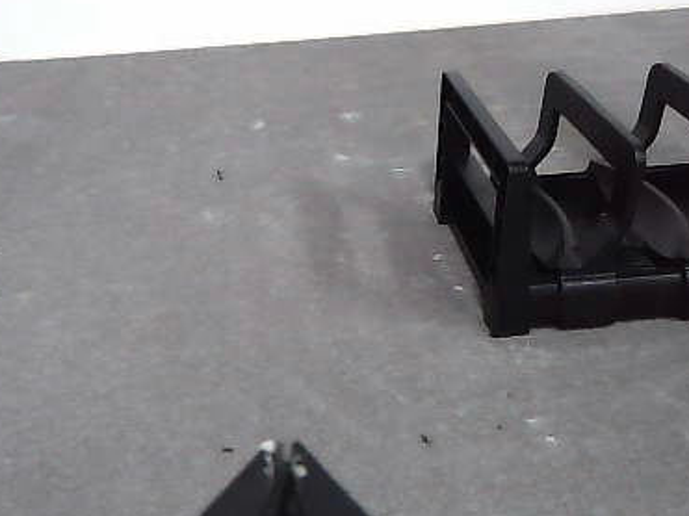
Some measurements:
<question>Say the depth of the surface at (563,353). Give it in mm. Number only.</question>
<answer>357</answer>
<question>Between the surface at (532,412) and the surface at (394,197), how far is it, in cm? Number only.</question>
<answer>19.4</answer>
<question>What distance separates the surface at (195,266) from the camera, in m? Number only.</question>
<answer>0.423</answer>
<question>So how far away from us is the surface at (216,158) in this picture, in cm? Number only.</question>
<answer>54.1</answer>
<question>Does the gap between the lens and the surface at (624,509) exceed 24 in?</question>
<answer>No</answer>
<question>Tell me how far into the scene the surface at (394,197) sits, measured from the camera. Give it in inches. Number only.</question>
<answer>19.2</answer>
